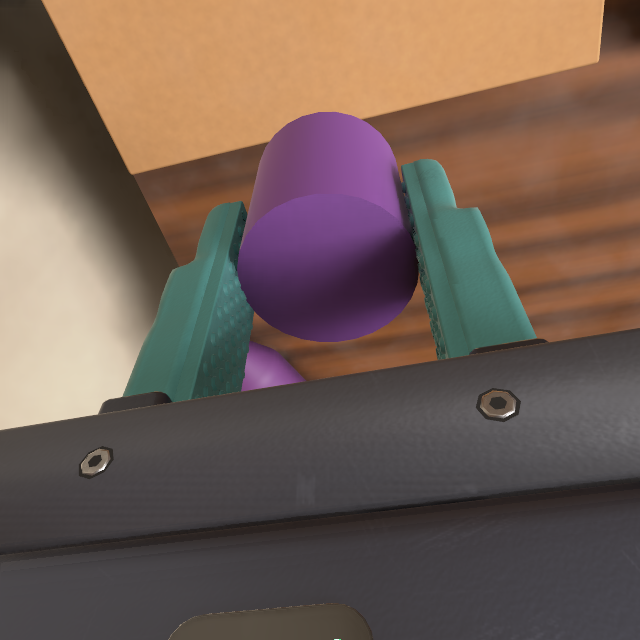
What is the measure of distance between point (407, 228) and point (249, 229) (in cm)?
3.6

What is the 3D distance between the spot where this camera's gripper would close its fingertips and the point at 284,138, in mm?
24

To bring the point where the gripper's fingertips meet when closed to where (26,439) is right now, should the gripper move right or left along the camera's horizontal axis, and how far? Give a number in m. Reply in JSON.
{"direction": "left", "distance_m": 0.044}

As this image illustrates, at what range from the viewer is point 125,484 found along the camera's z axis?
6.4cm

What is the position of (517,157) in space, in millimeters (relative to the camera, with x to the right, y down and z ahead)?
(146, -120, 387)

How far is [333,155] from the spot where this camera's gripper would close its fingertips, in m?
0.02

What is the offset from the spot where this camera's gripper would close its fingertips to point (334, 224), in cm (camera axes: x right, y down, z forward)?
(0.1, 0.9, -3.3)

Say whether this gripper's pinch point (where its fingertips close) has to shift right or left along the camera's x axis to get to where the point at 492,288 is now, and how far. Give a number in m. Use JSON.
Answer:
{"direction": "right", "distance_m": 0.028}

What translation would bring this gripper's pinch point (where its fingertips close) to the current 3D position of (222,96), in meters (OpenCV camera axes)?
(-0.058, -0.097, 0.148)

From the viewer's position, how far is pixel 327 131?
0.458 feet

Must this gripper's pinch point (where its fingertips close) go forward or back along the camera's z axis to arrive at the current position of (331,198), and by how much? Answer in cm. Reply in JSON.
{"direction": "back", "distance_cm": 3.6}

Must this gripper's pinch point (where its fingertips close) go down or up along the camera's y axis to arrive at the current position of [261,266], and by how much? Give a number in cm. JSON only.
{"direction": "down", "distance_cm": 1.8}

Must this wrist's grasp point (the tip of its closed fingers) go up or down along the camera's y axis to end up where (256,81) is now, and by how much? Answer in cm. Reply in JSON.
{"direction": "up", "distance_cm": 10.3}

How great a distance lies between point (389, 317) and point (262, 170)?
0.05m

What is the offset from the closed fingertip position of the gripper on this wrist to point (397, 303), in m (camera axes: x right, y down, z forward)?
(0.017, 0.026, -0.017)

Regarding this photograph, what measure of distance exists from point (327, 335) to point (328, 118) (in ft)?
0.20

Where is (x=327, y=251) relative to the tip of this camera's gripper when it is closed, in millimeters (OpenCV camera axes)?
(0, 15, -29)

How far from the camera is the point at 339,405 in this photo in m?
0.07

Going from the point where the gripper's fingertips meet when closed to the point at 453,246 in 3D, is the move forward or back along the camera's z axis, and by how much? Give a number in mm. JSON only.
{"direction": "back", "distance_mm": 45}

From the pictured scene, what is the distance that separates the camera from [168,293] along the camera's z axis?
11.8cm
